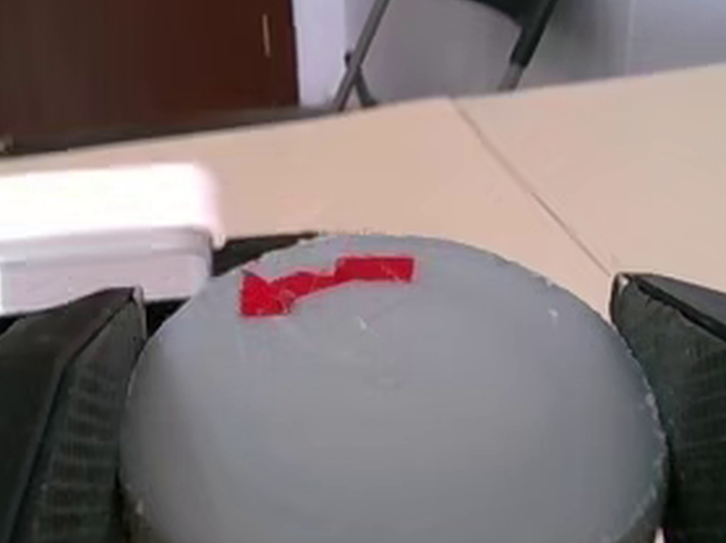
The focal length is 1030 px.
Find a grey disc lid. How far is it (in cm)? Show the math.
Position in the image: (398, 484)
Edges: (124, 469), (664, 469)
Apparent size = 664 - 124 = 540 px
True size ≈ 4.5 cm
Depth = focal length × true size / apparent size = 1030 × 4.5 / 540 = 8.6 cm
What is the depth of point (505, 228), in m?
0.56
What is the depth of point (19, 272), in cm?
16.3
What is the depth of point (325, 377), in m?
0.09
